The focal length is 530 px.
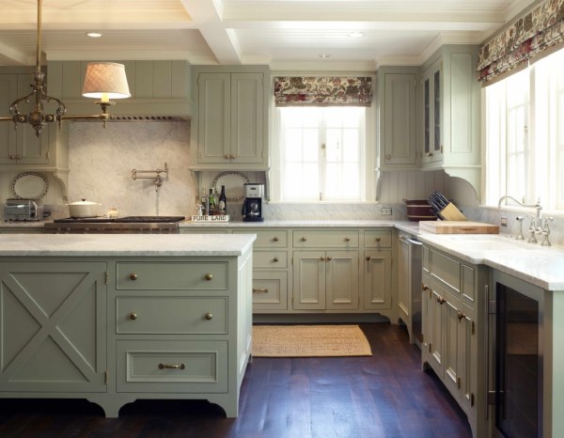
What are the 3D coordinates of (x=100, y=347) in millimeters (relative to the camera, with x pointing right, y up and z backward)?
(-930, -656, -2723)

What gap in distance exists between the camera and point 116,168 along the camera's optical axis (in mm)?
5297

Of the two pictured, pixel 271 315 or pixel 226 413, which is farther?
pixel 271 315

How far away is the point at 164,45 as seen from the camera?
4.68 m

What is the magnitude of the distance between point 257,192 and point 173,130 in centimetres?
107

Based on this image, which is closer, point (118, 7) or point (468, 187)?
point (118, 7)

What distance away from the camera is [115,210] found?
517 centimetres

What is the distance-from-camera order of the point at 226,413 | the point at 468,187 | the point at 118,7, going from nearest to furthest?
1. the point at 226,413
2. the point at 118,7
3. the point at 468,187

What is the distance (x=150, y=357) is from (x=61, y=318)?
495 mm

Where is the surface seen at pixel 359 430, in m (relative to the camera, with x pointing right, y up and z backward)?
(0.38, -1.03, -2.60)

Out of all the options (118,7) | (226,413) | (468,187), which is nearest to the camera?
(226,413)

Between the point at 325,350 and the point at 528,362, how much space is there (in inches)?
81.4

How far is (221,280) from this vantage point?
8.89 ft

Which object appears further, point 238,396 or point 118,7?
point 118,7

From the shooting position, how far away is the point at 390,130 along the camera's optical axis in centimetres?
498

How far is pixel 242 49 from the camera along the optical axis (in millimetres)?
4758

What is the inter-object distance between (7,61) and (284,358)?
3.69 metres

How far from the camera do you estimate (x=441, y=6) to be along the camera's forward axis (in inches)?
148

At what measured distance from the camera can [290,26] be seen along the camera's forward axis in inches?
157

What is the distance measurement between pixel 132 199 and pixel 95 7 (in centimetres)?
202

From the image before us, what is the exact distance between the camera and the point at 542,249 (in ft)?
9.41

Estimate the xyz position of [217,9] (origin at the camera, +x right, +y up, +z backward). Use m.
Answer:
(-0.43, 1.41, -3.58)

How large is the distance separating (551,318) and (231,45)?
336 cm
